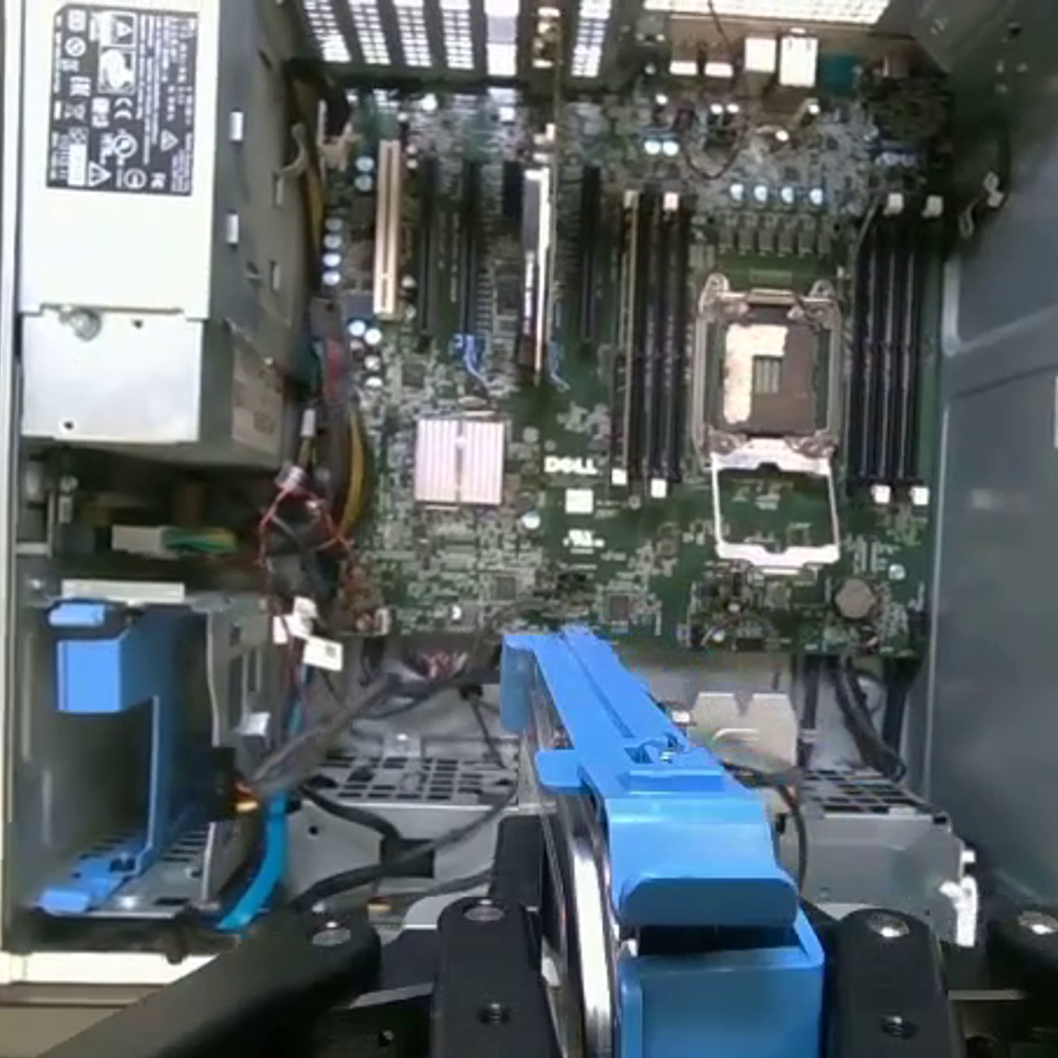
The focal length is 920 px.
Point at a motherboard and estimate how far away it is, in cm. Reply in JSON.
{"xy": [638, 314], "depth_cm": 46.8}
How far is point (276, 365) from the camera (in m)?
0.415
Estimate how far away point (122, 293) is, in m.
0.317
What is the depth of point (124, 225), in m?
0.317
